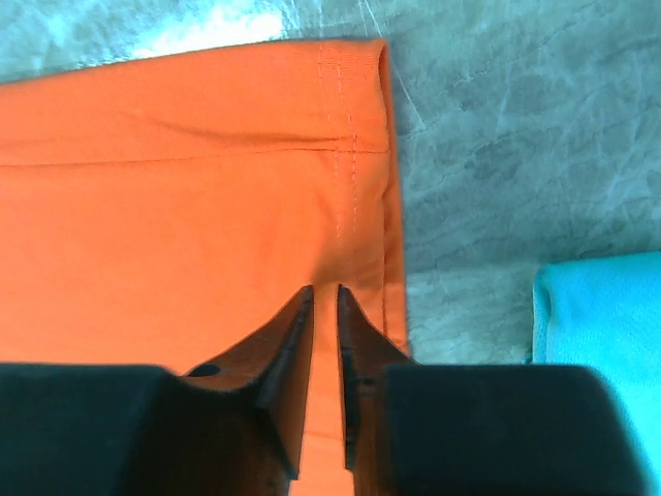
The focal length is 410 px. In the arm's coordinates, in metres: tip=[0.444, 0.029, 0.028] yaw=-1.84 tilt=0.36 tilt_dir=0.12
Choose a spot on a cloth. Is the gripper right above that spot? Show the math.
Cloth: pixel (180, 190)
Going straight down, the gripper lands at: (328, 281)
Gap right in the image ≈ -0.054 m
Gap up in the image ≈ 0.035 m
Image right, in the arm's axes = (cos(yaw), sin(yaw)) = (cos(-1.84), sin(-1.84)) = (-0.266, -0.964)
Image up, in the arm's axes = (-sin(yaw), cos(yaw)) = (0.964, -0.266)
Move = gap right * image right + gap up * image up = -0.054 * (-0.266, -0.964) + 0.035 * (0.964, -0.266) = (0.048, 0.043) m
New position = tip + move = (0.444, 0.029) + (0.048, 0.043) = (0.492, 0.072) m
Distance to move = sqrt(0.048^2 + 0.043^2) = 0.064 m
Lined up (within 0.02 m)? 0.064 >= 0.02, so no
